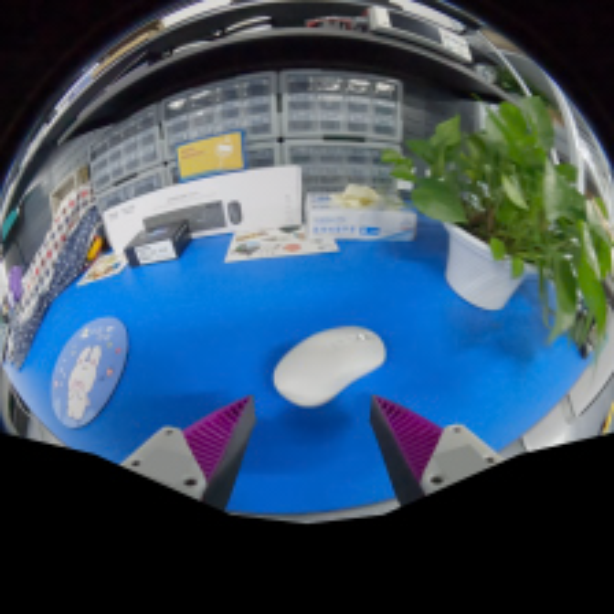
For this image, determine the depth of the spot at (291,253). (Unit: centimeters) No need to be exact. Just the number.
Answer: 42
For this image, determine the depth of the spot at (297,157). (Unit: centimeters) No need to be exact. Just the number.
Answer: 46
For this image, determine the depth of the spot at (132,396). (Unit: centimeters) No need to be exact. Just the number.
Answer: 21
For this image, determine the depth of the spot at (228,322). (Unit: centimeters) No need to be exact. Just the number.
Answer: 30
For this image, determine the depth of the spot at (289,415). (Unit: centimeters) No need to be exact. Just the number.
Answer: 21
